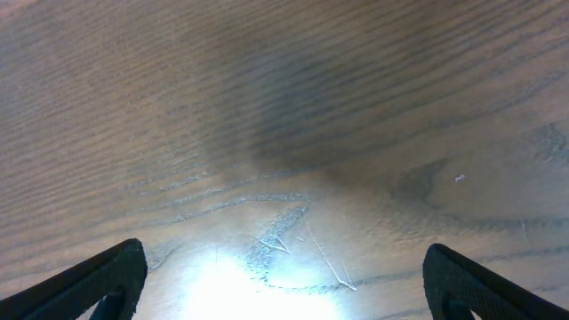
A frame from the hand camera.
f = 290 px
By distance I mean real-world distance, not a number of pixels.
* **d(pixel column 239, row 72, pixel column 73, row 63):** 10.9cm
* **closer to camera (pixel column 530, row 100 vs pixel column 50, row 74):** Pixel column 530, row 100
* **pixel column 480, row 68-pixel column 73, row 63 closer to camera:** Pixel column 480, row 68
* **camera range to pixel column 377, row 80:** 15.8cm
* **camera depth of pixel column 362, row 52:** 15.9cm
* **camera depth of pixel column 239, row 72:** 16.7cm
